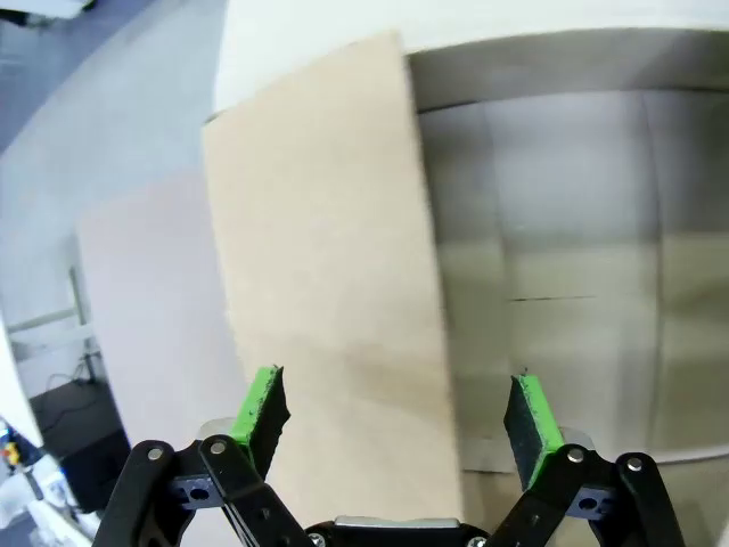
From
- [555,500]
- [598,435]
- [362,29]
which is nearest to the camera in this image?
[555,500]

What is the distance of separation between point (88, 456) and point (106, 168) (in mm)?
1309

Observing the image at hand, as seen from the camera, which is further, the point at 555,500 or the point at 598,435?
the point at 598,435

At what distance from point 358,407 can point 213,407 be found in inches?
10.92

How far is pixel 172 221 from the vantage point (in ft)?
1.172

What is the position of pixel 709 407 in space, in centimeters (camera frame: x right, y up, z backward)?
(22.5, -8.4, -19.3)

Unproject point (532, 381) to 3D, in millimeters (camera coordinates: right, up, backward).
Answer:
(54, -33, -124)

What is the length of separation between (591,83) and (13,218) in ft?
11.816

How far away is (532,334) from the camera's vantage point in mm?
242

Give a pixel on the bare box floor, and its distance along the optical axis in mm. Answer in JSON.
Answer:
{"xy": [568, 252], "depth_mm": 224}

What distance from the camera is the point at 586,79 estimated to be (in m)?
0.176

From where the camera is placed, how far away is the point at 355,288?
147mm

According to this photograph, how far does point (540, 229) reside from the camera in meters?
0.229

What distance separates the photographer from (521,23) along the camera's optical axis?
12.7cm

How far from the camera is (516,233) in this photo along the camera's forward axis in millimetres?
236

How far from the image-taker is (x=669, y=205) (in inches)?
7.58

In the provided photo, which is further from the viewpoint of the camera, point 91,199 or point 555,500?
point 91,199

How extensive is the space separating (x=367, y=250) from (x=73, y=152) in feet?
7.867
